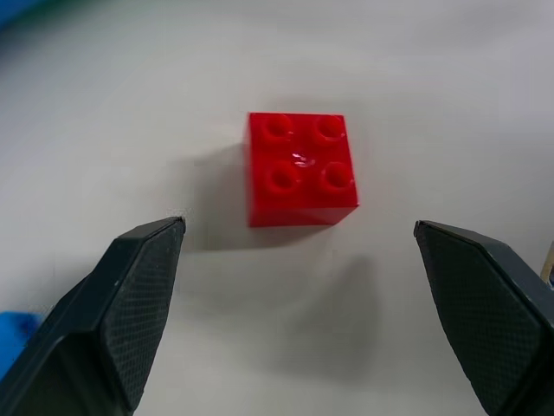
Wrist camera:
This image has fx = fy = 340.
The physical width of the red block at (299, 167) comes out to 3.0cm.
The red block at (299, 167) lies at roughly 9.8cm from the camera.
